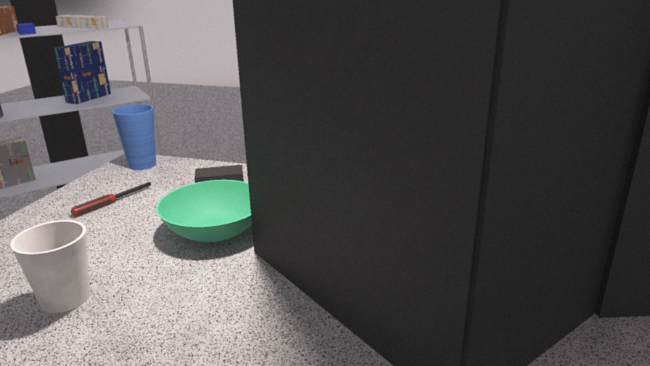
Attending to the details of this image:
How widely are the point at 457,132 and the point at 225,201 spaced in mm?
522

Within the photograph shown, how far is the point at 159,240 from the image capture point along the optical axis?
2.468 feet

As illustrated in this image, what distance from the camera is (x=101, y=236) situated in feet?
2.51

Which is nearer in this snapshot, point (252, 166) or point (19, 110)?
point (252, 166)

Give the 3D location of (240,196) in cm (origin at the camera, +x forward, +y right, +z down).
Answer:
(81.8, -13.4, 2.1)

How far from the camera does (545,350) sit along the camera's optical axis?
0.53 metres

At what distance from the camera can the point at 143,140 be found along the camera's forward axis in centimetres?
97.8

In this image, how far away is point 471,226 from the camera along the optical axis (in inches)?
15.10

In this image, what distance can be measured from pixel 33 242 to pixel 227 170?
1.225 feet

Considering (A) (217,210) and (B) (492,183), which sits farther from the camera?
(A) (217,210)

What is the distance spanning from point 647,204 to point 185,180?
726mm

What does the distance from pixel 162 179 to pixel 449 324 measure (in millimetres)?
675

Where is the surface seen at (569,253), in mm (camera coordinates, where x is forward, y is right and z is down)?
(487, 230, 67)

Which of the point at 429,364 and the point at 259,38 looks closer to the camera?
the point at 429,364

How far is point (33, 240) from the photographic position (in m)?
0.61

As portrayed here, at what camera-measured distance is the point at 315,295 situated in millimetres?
607

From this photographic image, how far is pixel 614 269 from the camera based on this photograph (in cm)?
54.4
